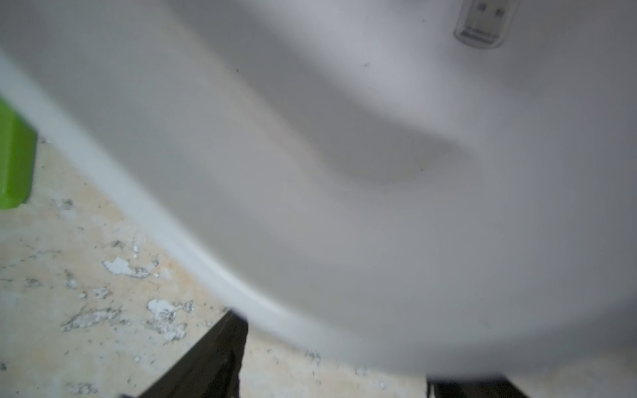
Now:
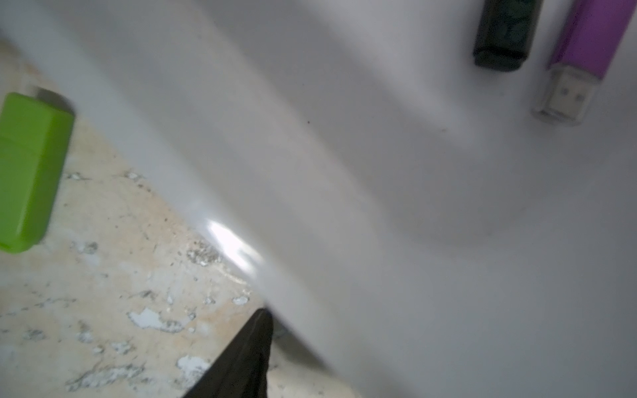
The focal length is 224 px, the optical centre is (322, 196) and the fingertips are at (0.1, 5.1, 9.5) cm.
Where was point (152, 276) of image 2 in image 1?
[119, 227]
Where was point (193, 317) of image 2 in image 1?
[156, 263]
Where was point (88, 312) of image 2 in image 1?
[71, 262]
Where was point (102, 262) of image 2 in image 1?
[77, 217]
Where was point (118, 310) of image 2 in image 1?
[95, 259]
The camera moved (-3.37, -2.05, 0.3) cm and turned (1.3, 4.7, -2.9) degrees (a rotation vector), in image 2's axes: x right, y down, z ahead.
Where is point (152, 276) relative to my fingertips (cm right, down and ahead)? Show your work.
In image 1: (119, 227)
Lens distortion: small
Corrected for the turn = (119, 227) rotated by (-1.3, -4.7, 2.9) degrees = (80, 223)
Shift in x = 80 - 152 = -72 px
Pixels from centre = 80 - 322 = -242 px
Depth = (focal length × move right - pixels from centre × move ahead) / shift = (224 × (-3.37) - (-242) × 0.3) / (-72) = (-754.88 - (-72.6)) / (-72) = -682.28 / (-72) = 9.5 cm
Right of the camera ≈ -7.2 cm
Down from the camera ≈ 3.2 cm
From the fingertips = (right, down, depth) - fingertips = (-7.2, 3.2, 9.5) - (0.1, 5.1, 9.5) = (-7.3, -1.9, 0.0) cm
Would the fingertips close on that exact spot? no
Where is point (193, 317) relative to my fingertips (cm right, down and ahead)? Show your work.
In image 1: (156, 263)
Lens distortion: small
Corrected for the turn = (156, 263) rotated by (-1.3, -4.7, 2.9) degrees = (121, 264)
Shift in x = 121 - 193 = -72 px
Pixels from centre = 121 - 322 = -201 px
Depth = (focal length × move right - pixels from centre × move ahead) / shift = (224 × (-3.37) - (-201) × 0.3) / (-72) = (-754.88 - (-60.3)) / (-72) = -694.58 / (-72) = 9.6 cm
Right of the camera ≈ -5.6 cm
Down from the camera ≈ 4.9 cm
From the fingertips = (right, down, depth) - fingertips = (-5.6, 4.9, 9.6) - (0.1, 5.1, 9.5) = (-5.7, -0.2, 0.1) cm
Would the fingertips close on that exact spot? no
